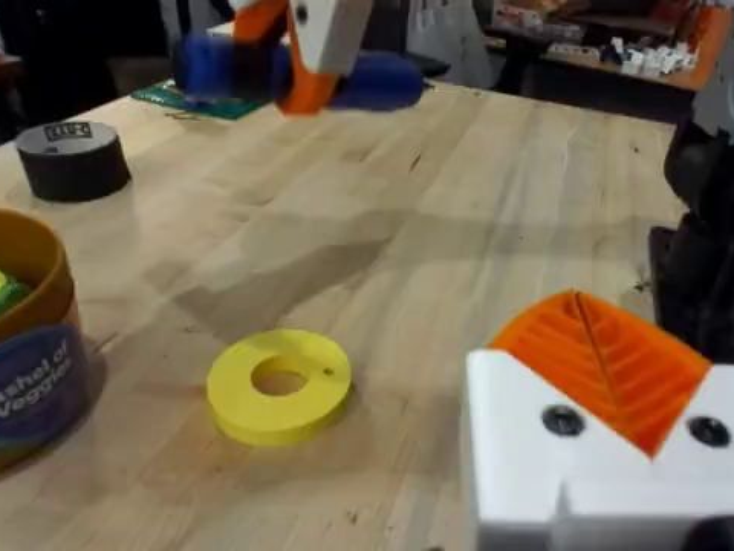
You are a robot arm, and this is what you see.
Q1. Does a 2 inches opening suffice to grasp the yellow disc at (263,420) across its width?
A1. No.

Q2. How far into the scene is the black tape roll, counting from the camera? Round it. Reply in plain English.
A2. Approximately 20 inches.

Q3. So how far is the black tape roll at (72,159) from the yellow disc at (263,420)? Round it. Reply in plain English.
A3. About 14 inches apart.

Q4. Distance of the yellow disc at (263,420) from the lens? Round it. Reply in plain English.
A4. It's about 13 inches away.

